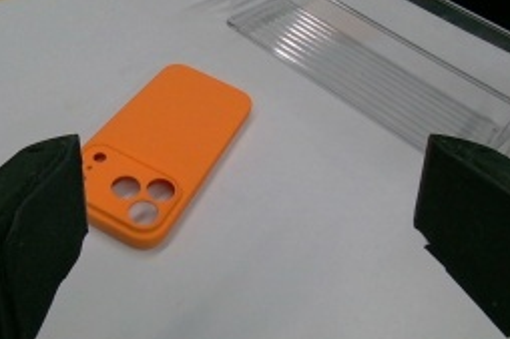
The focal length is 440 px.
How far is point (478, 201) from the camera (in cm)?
8.1
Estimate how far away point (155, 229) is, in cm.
24.4
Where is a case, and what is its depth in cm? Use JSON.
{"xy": [165, 155], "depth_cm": 27.9}
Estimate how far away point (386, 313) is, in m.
0.249
